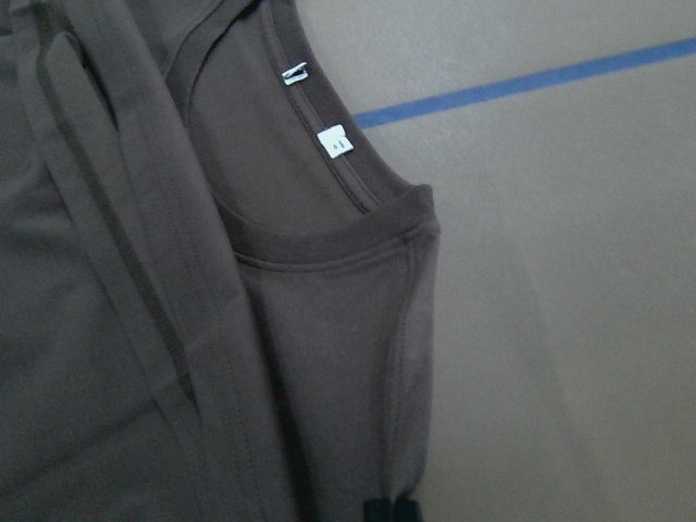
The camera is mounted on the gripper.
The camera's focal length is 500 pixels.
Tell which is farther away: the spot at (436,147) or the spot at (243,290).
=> The spot at (436,147).
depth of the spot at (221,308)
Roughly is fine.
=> About 217 mm.
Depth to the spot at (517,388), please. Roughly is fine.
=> About 213 mm.
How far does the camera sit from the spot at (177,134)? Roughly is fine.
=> About 245 mm.
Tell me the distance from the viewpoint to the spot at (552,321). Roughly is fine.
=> About 223 mm.
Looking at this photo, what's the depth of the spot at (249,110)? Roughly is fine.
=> About 266 mm.
